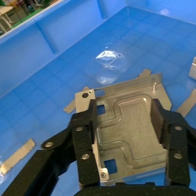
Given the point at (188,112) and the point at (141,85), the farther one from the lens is the point at (141,85).
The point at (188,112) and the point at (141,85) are 7 centimetres apart.
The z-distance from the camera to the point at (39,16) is 28 centimetres.
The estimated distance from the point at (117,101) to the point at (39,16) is 18 centimetres.
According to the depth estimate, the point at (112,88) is 23 centimetres from the camera.
